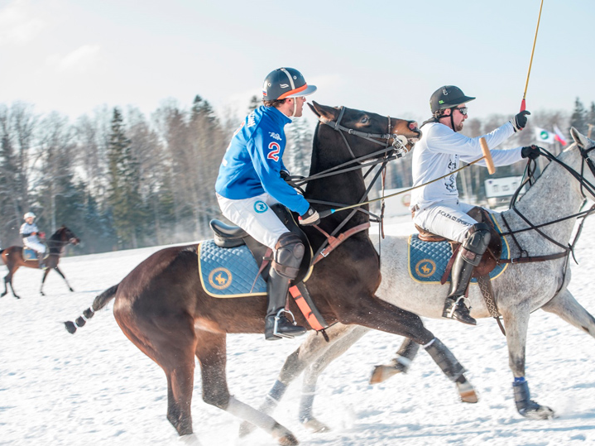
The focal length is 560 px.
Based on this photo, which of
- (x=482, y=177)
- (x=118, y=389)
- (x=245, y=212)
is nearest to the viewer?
(x=245, y=212)

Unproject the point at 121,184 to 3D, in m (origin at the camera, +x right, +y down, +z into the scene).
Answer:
(-13.19, -2.85, 42.29)

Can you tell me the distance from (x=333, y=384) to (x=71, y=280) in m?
14.4

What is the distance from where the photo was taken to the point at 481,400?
4745 mm

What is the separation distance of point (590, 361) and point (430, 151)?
8.35ft

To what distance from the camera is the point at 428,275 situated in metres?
4.86

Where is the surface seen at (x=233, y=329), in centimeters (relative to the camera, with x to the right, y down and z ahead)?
(-51, 86, 454)

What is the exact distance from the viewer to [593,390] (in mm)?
4558

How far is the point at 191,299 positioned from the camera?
4460 mm

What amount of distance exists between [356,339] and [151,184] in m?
41.4

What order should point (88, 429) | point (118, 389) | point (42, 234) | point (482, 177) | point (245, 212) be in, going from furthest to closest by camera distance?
point (482, 177)
point (42, 234)
point (118, 389)
point (88, 429)
point (245, 212)

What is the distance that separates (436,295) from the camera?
16.0 feet

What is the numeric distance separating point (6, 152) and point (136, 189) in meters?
9.68

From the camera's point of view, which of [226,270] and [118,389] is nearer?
[226,270]

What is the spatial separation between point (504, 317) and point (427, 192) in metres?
1.25

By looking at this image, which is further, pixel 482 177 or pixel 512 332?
pixel 482 177

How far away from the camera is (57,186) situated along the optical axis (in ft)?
140

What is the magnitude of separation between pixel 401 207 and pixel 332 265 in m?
31.6

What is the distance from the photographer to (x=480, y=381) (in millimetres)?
5195

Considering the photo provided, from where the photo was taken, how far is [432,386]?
17.3 ft

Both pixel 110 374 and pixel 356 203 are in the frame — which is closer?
pixel 356 203

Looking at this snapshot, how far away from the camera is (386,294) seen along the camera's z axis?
498 centimetres

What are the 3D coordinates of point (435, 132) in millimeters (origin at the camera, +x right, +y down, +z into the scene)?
(1162, -758, 4691)
